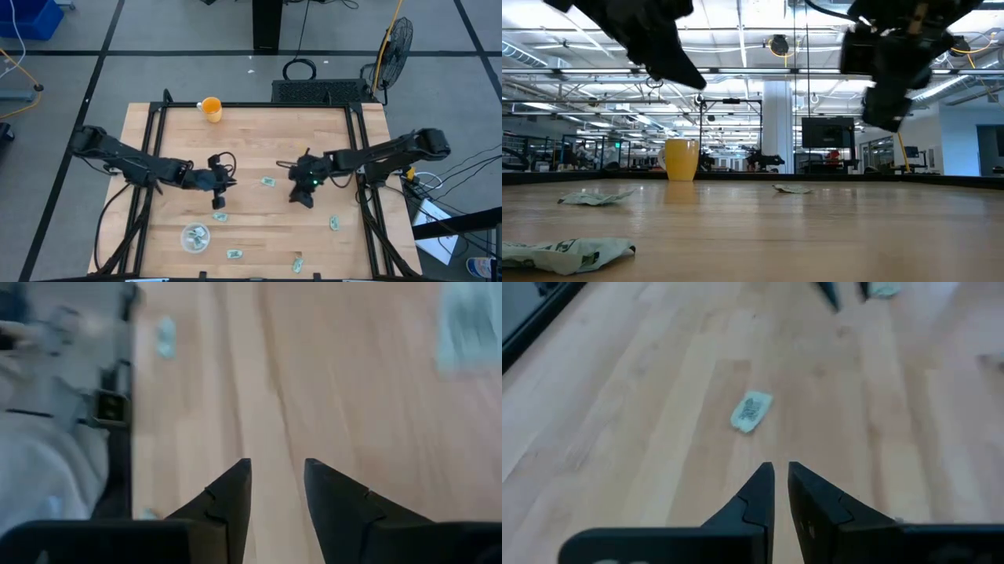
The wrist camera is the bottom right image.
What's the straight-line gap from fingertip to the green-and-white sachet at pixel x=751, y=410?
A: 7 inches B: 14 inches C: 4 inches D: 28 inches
A
